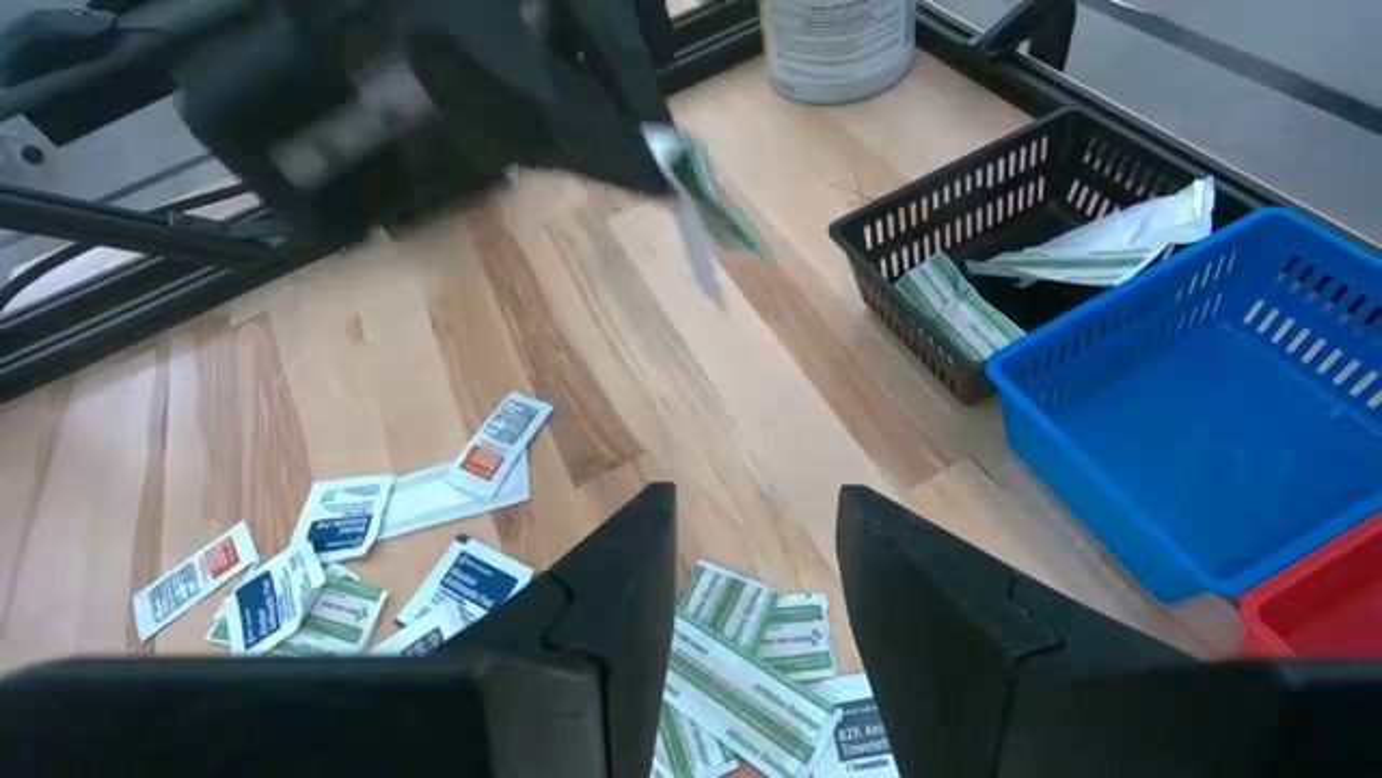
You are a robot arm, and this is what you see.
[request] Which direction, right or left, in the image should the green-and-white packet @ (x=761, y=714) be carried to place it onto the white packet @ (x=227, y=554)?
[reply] Left.
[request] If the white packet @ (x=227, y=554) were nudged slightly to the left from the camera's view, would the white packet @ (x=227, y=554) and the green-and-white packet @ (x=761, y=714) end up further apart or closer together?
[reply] Further apart.
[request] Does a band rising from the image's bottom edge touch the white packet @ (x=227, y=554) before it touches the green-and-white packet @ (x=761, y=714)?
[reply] No.
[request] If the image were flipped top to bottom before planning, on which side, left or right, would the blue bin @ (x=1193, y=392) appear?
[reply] Right.
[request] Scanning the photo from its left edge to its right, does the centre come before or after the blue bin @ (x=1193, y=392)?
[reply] Before.
